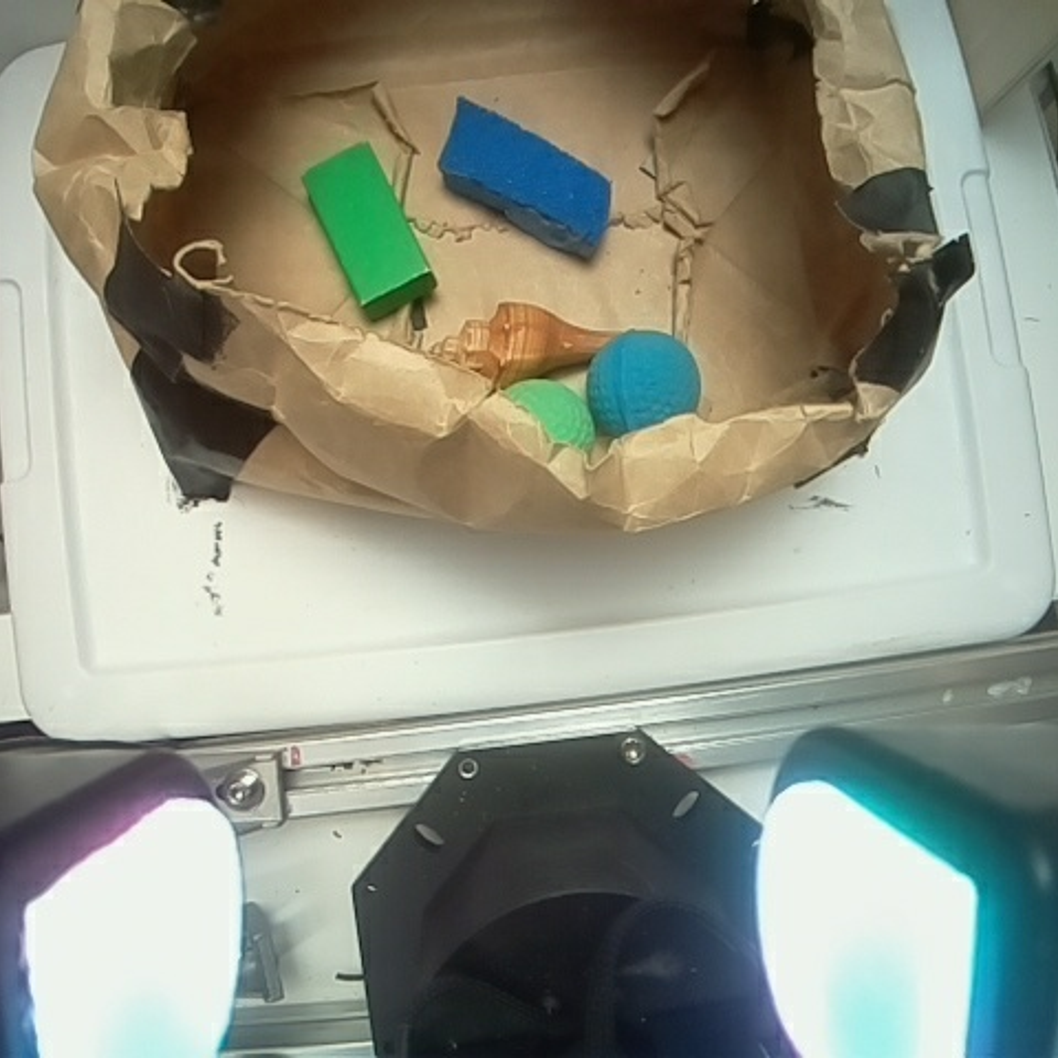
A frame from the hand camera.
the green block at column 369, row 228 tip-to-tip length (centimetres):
6.3
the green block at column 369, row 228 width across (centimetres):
2.8
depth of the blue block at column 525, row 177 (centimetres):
26.9
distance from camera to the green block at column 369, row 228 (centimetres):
26.5
